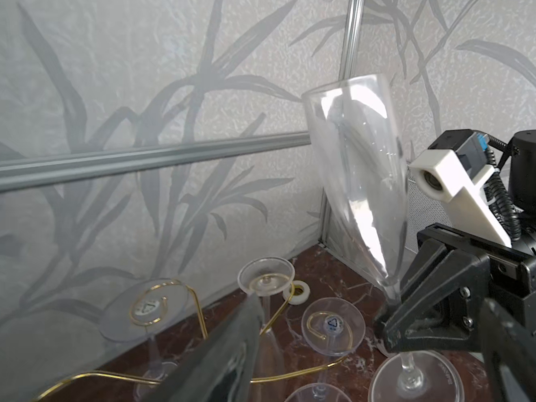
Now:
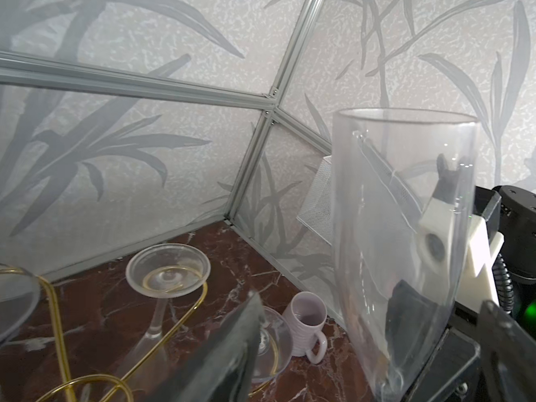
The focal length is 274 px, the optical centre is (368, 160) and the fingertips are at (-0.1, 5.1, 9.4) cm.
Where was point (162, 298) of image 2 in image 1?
[262, 296]
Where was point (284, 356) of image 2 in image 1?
[357, 337]
